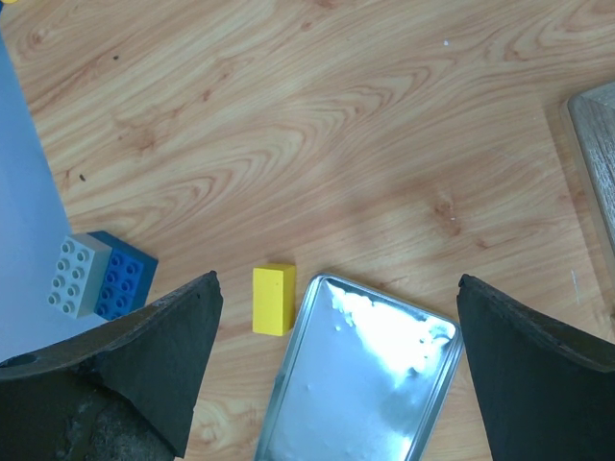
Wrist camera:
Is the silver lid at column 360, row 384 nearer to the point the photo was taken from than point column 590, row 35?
no
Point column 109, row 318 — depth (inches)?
14.4
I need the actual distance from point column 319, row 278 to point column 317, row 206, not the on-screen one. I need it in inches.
2.1
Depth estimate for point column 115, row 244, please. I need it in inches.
14.6
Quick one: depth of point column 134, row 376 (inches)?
3.5
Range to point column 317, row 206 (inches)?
12.5
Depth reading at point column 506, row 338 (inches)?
4.0
